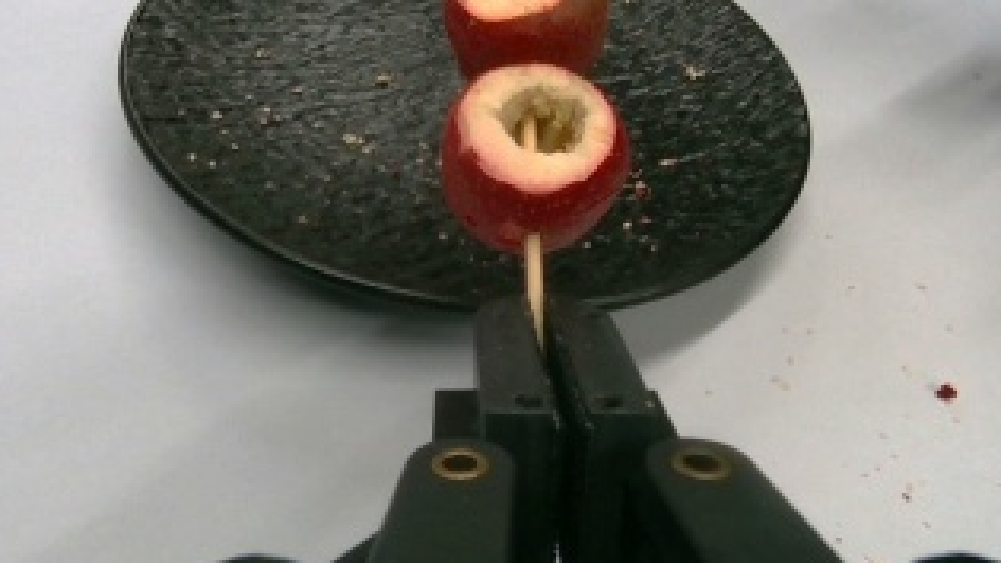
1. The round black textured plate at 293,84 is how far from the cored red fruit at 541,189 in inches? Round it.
6 inches
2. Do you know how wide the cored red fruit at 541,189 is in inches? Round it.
1 inch
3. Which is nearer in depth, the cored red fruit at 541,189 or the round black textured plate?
the cored red fruit
